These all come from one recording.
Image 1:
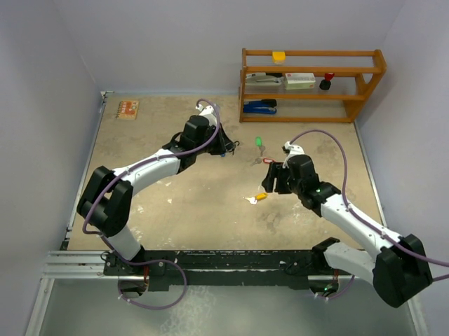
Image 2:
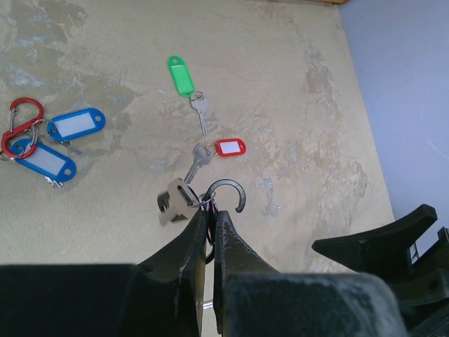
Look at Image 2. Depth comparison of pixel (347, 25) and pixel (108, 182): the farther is pixel (347, 25).
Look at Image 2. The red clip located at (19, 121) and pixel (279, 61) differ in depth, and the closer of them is the red clip located at (19, 121).
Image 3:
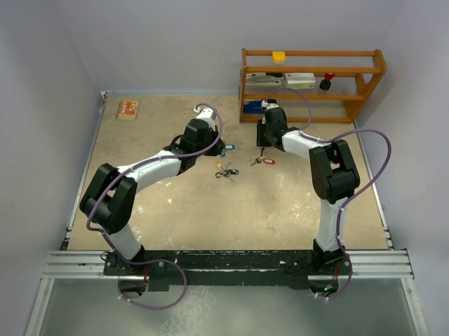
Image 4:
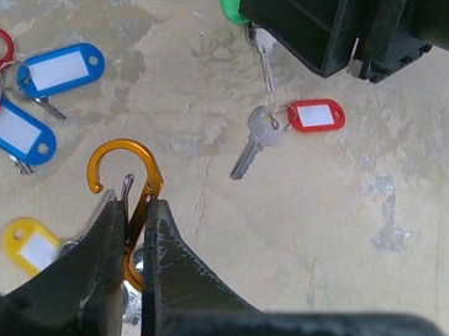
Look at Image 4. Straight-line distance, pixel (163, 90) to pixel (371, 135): 167 mm.
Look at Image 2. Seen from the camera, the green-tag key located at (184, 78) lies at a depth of 313 mm.
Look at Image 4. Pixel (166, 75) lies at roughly 280 mm from the camera.
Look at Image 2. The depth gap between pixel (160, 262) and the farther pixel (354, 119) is 469 mm.
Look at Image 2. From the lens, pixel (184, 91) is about 312 mm away.
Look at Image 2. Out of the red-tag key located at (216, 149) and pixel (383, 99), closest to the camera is the red-tag key located at (216, 149).
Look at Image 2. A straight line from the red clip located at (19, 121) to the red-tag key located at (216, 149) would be 193 mm long.
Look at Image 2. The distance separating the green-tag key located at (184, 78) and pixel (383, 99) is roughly 463 mm.
